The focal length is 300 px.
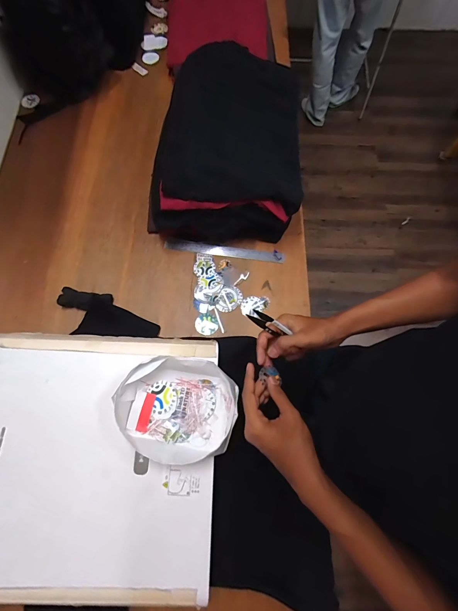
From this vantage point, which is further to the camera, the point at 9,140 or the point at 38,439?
the point at 9,140

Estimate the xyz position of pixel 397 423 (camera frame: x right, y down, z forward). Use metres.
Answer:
(0.224, 0.157, 0.394)

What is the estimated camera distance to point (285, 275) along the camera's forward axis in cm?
78.2

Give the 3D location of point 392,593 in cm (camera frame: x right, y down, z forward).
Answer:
(17.7, 31.2, 32.2)

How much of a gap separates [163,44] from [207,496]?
4.410ft

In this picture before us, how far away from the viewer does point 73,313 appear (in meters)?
0.753

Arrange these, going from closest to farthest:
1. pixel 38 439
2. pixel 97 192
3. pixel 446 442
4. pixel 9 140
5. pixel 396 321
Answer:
pixel 446 442 → pixel 396 321 → pixel 38 439 → pixel 97 192 → pixel 9 140

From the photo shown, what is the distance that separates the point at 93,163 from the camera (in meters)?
0.876

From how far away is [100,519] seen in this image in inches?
18.69

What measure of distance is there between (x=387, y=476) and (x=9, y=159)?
4.017ft

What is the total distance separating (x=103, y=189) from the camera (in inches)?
33.82

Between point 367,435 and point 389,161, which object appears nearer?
point 367,435

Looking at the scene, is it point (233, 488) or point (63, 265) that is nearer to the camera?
point (233, 488)

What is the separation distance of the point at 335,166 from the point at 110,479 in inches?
76.71

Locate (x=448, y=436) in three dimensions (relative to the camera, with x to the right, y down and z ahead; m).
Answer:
(0.273, 0.162, 0.368)

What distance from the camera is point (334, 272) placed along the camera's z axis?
1.632 meters

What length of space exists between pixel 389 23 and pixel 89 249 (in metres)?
2.482

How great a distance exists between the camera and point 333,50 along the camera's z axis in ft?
5.021

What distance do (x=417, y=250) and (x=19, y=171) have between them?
1.875m

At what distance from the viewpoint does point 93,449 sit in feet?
1.676

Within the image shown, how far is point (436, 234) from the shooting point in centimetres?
171.7

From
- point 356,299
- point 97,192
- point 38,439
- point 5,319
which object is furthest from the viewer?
point 356,299

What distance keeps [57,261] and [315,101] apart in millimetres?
1728
